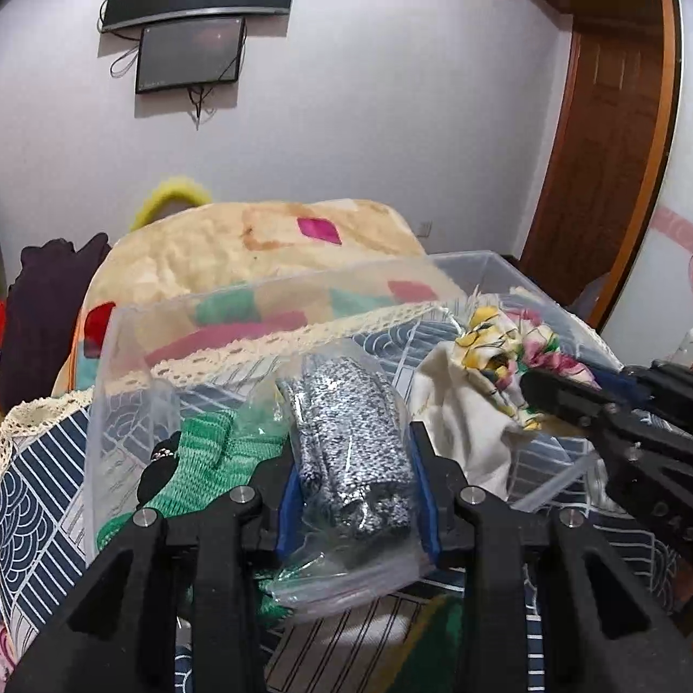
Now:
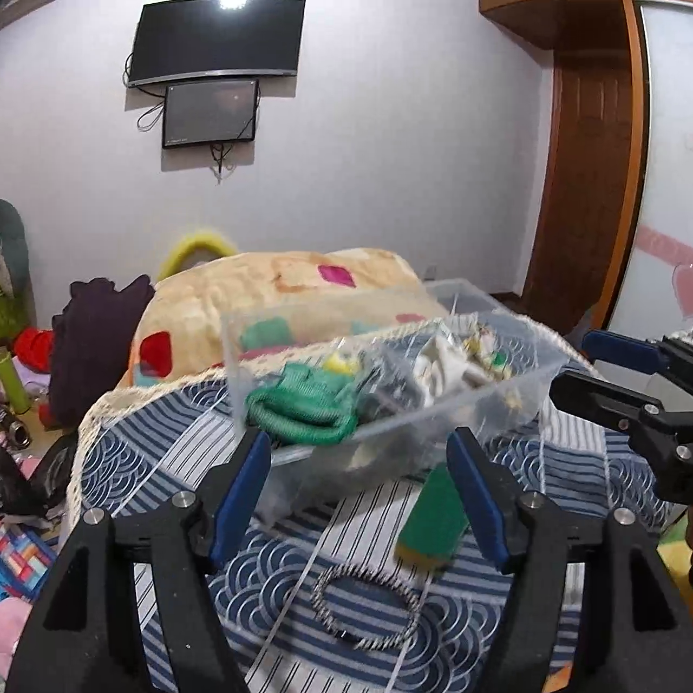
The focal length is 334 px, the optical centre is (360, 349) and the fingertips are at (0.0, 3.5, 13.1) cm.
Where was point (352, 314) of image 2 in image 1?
[333, 281]
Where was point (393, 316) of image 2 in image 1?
[384, 283]
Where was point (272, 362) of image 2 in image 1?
[212, 361]
